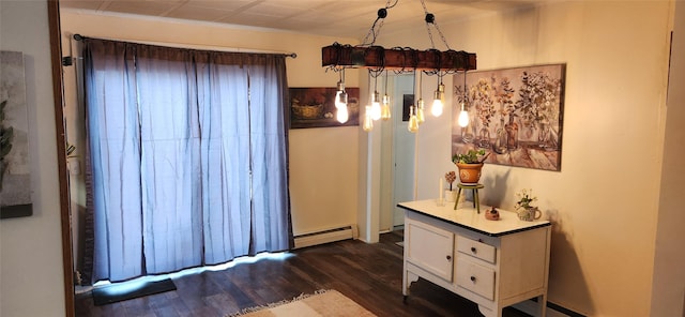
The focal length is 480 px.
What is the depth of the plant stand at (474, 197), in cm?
354.4
